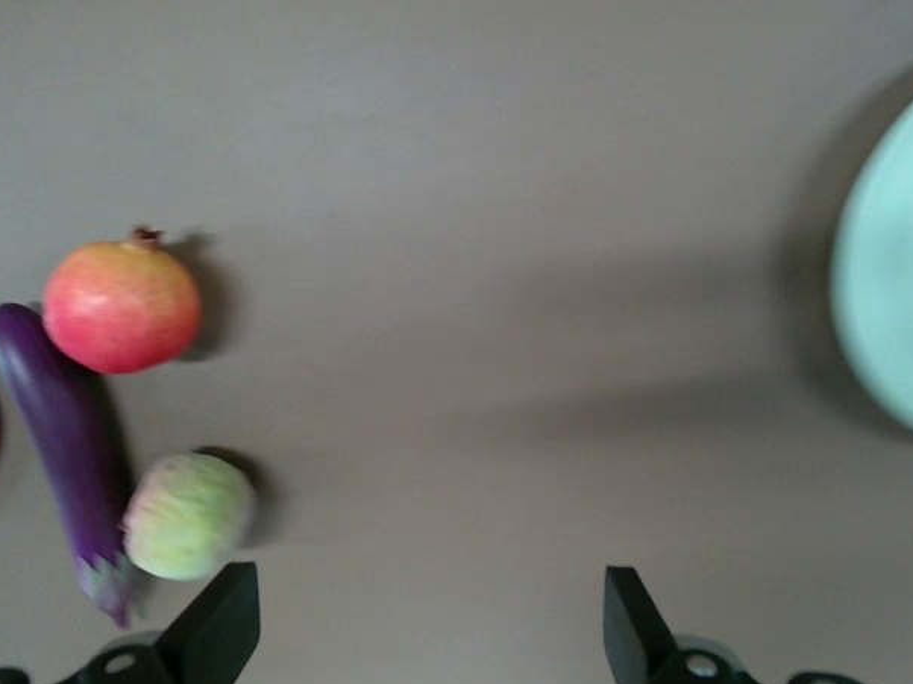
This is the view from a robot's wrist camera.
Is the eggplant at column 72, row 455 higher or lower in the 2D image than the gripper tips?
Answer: The eggplant at column 72, row 455 is higher in the 2D image.
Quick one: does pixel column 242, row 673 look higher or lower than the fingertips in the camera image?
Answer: Pixel column 242, row 673 is lower in the camera image.
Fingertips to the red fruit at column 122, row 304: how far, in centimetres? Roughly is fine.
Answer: About 25 centimetres straight-line.
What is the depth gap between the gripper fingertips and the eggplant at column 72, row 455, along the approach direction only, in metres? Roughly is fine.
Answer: It's 0.21 metres.
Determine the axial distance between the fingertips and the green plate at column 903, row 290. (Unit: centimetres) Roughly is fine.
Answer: 16 centimetres or so.
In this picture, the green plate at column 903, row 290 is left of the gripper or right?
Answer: Easy: right.
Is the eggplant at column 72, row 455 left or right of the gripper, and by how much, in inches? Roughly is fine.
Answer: For the eggplant at column 72, row 455: 10 inches to the left.
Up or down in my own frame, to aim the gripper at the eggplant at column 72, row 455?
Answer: To aim directly at the eggplant at column 72, row 455, the end effector must shift, in its own frame, down.
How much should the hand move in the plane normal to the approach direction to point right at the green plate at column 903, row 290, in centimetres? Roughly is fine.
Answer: The in-plane displacement from the gripper axis to the green plate at column 903, row 290 amounts to 25 centimetres to the right and 8 centimetres up.
